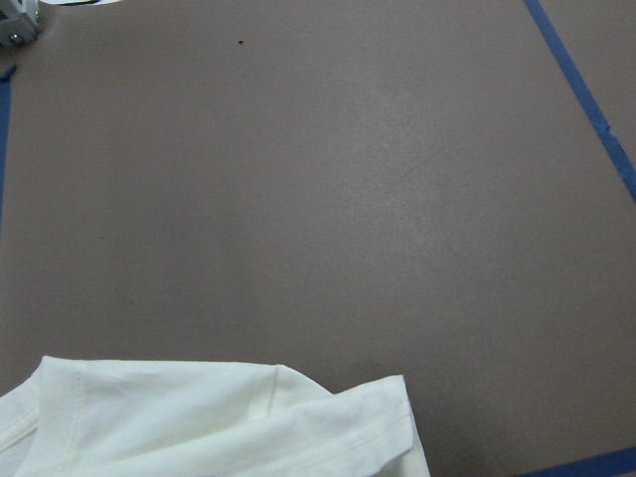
the spot at (390, 206) depth = 11.1 inches
camera range to the spot at (75, 79) = 13.8 inches
depth to the spot at (89, 33) = 14.5 inches
the spot at (195, 304) z distance from camera = 10.6 inches
lens-to-spot at (295, 233) distance = 11.1 inches
